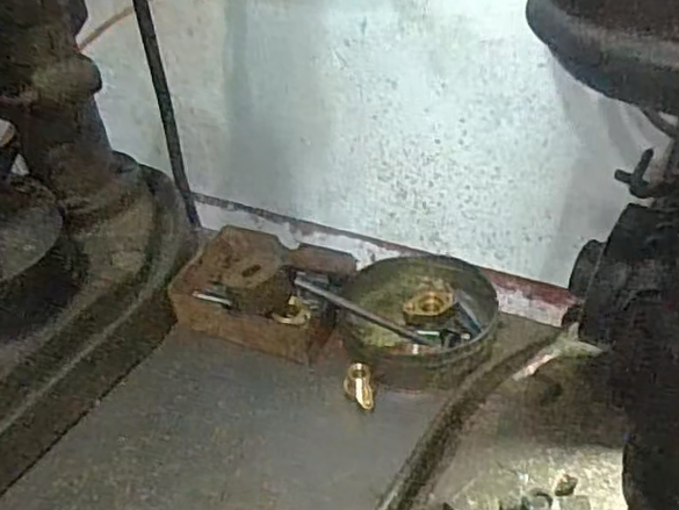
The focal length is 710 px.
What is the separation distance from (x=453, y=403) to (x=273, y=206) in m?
1.174

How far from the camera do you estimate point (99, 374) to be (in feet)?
2.335

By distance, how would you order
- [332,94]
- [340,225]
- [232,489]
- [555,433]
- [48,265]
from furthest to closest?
1. [340,225]
2. [332,94]
3. [48,265]
4. [232,489]
5. [555,433]

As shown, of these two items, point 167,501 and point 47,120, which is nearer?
point 167,501

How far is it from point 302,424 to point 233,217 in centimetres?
117.0

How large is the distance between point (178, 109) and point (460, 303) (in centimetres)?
106.9

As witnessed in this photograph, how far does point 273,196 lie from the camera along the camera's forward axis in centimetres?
171.3

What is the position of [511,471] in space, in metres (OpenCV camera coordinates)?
(0.129, 0.162, 0.523)

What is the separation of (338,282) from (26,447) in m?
0.342

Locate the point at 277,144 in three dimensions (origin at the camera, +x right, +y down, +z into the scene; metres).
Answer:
(-0.139, -0.242, 1.630)

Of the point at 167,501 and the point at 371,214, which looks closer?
the point at 167,501

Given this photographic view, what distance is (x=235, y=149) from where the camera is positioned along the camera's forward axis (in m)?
1.682

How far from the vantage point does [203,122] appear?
165.6 cm

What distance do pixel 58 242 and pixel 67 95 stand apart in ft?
0.506

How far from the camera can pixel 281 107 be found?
1.568 metres

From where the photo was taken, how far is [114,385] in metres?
0.717

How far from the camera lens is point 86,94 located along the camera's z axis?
30.87 inches

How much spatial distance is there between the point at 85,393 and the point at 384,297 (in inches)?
13.09

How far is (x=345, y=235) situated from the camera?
5.443ft

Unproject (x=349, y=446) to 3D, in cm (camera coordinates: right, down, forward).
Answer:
(0.9, 17.6, 63.9)

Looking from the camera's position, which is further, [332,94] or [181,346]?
[332,94]

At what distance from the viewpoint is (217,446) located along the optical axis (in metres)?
0.654

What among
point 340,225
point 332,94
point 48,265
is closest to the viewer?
point 48,265
